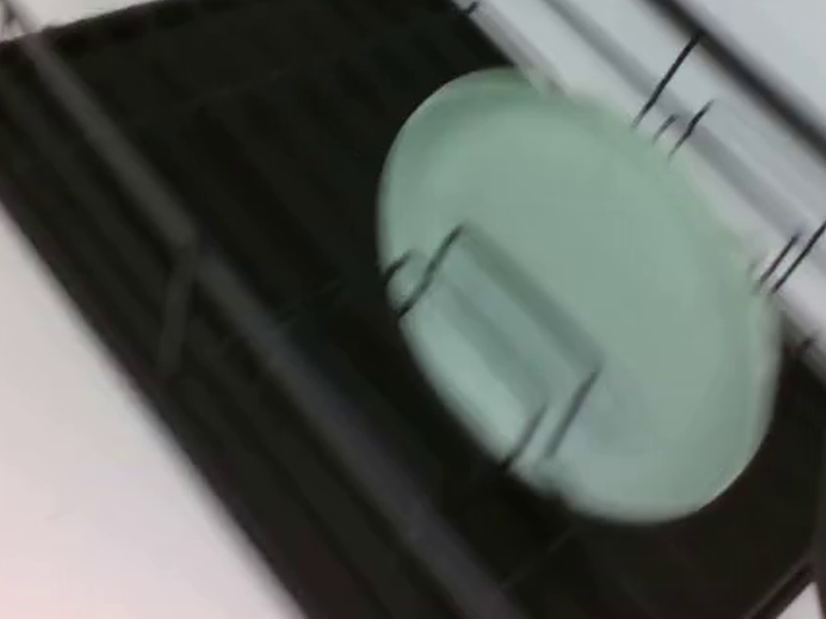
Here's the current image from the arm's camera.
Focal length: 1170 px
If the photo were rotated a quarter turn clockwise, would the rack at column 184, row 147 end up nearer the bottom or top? Top.
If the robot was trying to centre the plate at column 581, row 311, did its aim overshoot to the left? Yes.
